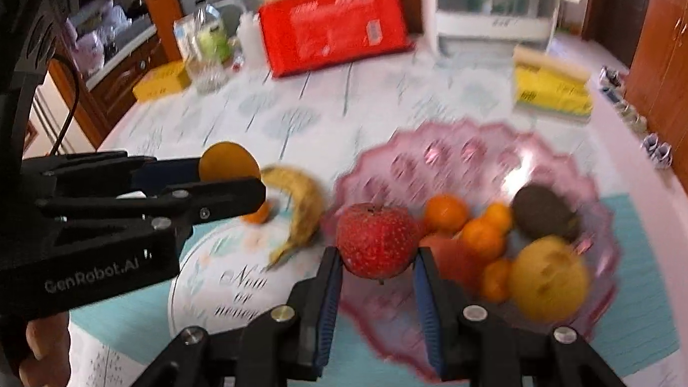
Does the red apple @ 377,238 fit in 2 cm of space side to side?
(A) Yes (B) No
(B) No

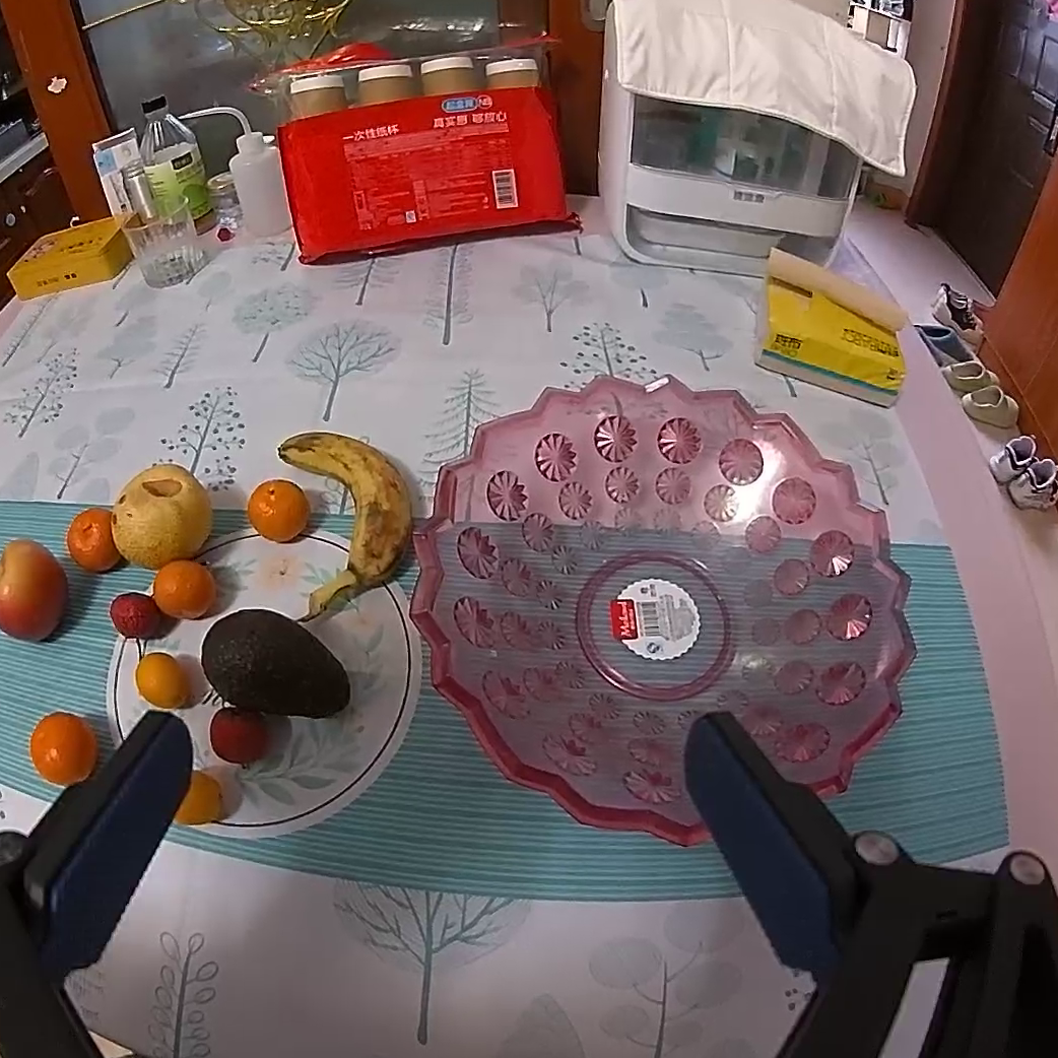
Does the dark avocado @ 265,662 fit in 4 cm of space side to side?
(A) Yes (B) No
(B) No

